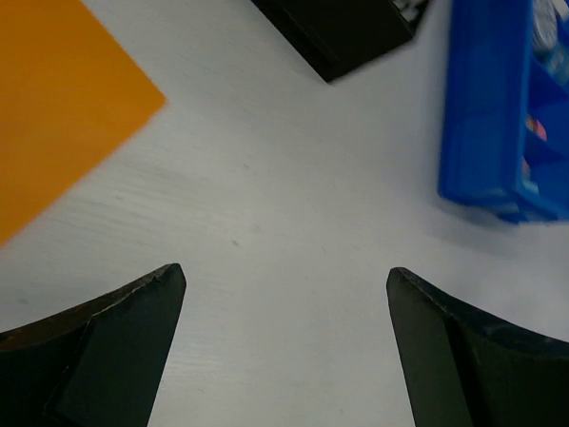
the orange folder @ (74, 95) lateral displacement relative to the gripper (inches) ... 5 to the left
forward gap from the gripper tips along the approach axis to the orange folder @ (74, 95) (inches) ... 4
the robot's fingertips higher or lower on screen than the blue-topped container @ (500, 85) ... lower
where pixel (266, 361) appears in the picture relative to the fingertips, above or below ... below
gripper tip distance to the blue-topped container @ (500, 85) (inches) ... 14
